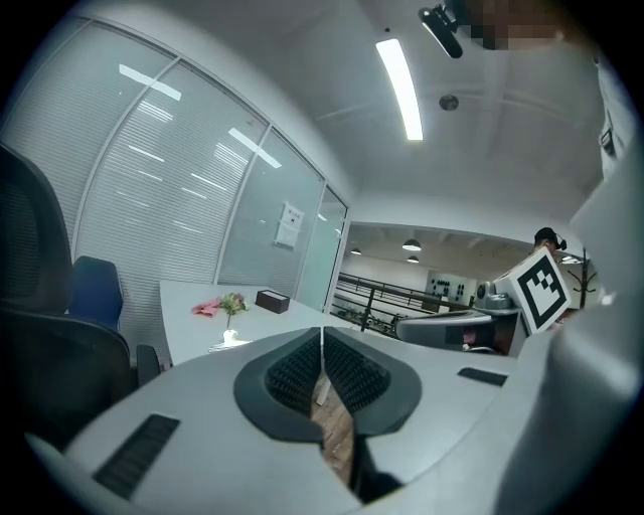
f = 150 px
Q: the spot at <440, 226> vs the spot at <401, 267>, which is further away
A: the spot at <401, 267>
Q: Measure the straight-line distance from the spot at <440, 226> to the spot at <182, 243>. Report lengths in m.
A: 3.11 metres
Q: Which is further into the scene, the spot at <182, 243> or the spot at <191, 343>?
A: the spot at <182, 243>
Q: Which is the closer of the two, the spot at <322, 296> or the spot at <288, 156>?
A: the spot at <288, 156>
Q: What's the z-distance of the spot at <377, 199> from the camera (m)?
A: 2.74 metres
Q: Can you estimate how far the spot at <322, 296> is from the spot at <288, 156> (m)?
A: 2.19 metres
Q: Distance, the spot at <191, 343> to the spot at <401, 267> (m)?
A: 6.30 metres
